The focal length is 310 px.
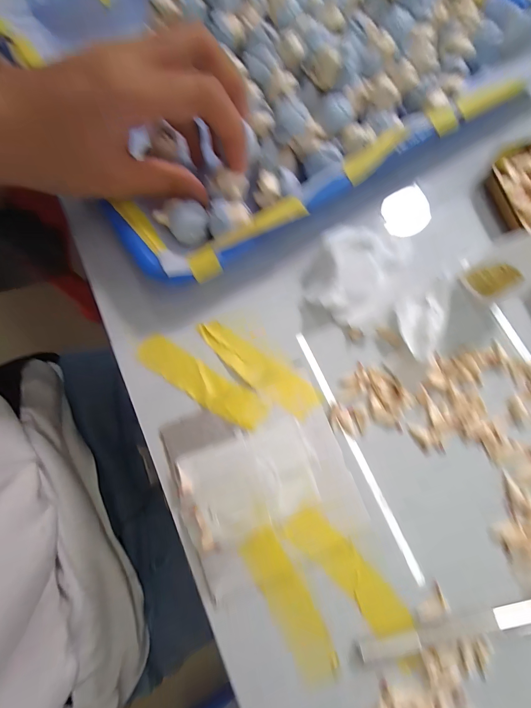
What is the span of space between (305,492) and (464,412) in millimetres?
102

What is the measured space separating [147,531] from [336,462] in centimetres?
24.4

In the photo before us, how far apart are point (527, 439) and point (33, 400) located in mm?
384

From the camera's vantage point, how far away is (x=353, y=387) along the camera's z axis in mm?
183

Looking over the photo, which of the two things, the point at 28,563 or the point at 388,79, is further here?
the point at 28,563

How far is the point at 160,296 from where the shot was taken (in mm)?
180

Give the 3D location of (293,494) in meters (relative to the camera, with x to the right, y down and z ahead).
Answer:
(0.015, 0.074, 0.170)

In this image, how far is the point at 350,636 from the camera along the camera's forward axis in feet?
0.527

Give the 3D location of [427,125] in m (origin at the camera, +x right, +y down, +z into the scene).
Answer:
(0.101, -0.142, 0.184)

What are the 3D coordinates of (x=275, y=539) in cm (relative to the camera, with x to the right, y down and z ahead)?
(0.6, 9.6, 16.8)

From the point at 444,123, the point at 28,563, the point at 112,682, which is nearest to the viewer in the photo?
the point at 444,123

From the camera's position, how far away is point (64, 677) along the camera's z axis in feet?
0.755

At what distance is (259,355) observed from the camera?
186 mm

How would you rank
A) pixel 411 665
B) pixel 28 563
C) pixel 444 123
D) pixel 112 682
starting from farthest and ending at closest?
pixel 112 682, pixel 28 563, pixel 444 123, pixel 411 665

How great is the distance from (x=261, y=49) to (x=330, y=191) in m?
0.121

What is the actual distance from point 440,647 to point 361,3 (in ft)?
1.323

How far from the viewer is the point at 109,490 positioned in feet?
1.073

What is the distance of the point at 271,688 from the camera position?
0.529 feet

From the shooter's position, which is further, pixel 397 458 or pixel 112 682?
pixel 112 682

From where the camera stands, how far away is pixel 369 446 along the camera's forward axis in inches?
7.07

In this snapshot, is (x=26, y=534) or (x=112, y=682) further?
(x=112, y=682)

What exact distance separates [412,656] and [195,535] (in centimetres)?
12.0

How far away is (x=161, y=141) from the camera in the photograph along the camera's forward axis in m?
0.188
